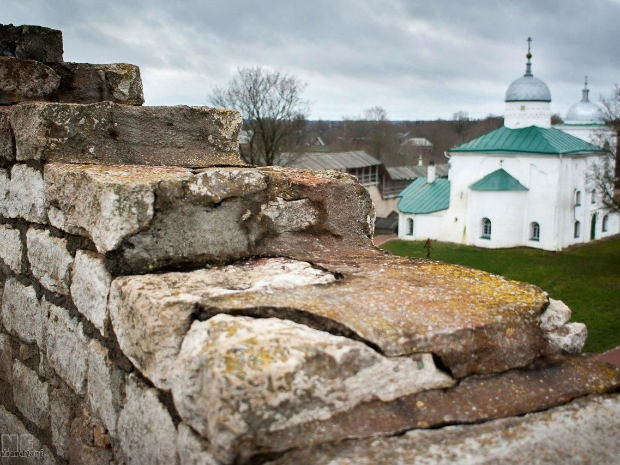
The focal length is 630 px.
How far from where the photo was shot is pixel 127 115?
2747mm

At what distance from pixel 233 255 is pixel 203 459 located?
32.7 inches

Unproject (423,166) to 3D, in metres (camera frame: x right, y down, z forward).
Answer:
(7.99, -4.65, 44.27)

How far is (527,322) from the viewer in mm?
1789

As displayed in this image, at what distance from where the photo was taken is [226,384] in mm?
1386

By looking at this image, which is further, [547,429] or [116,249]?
[116,249]

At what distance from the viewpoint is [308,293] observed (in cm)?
181

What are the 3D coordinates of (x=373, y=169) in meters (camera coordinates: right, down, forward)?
(3.88, -3.81, 38.17)

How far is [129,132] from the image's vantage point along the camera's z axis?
9.03ft

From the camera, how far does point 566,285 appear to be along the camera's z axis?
19.1m

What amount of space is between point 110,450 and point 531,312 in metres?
1.38

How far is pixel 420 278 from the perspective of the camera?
2.01 metres

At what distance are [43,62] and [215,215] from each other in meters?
1.75

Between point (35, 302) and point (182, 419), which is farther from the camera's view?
point (35, 302)

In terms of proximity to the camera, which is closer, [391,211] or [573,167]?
[573,167]

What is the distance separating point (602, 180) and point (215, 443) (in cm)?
2514

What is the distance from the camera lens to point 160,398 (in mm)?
1729

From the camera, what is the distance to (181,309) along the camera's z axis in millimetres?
1683

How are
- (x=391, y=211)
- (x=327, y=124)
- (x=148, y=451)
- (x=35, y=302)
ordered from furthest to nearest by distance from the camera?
1. (x=327, y=124)
2. (x=391, y=211)
3. (x=35, y=302)
4. (x=148, y=451)

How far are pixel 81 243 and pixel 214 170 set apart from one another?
54 cm

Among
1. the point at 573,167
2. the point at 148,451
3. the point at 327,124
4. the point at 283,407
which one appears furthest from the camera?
the point at 327,124

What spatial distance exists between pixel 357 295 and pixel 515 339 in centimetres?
45

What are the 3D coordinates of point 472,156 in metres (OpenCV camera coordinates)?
(7.26, -3.41, 28.05)
